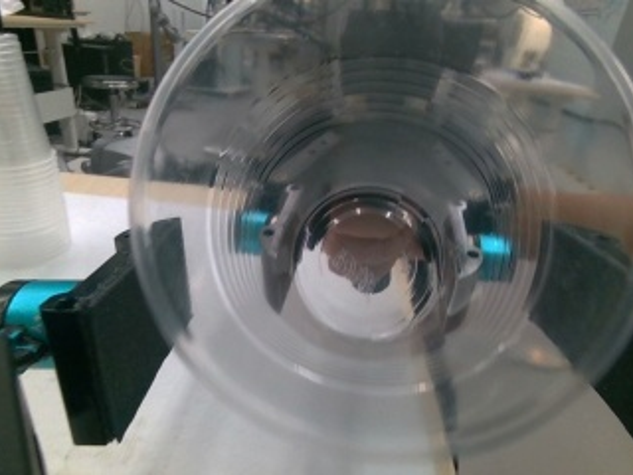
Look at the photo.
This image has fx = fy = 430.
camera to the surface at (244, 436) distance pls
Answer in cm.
From the lens, the surface at (244, 436) is about 24.5 centimeters away.

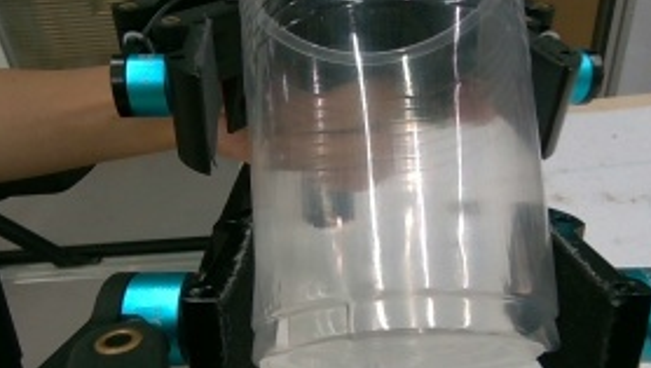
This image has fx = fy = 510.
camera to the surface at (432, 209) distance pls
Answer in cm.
From the lens, the surface at (432, 209) is about 7.7 centimeters away.

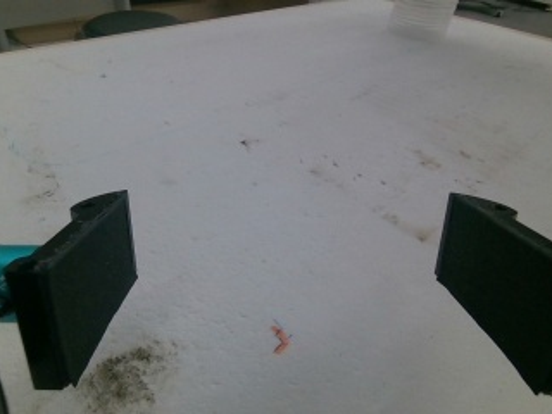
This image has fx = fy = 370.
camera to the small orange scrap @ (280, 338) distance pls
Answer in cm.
From the lens, the small orange scrap @ (280, 338) is about 13.1 centimeters away.

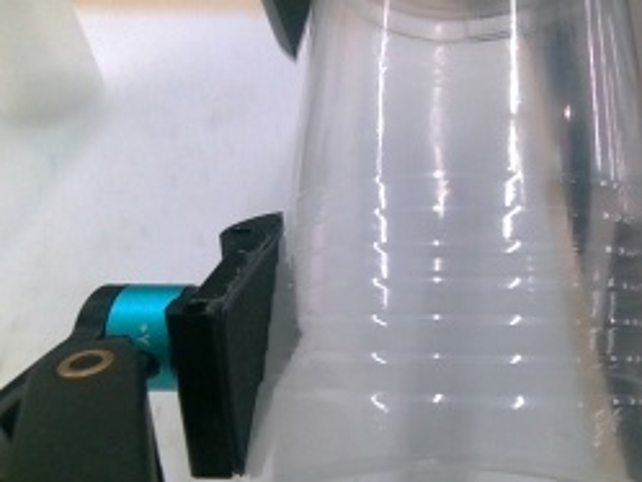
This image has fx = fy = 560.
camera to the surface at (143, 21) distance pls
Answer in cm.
From the lens, the surface at (143, 21) is about 51.3 centimeters away.

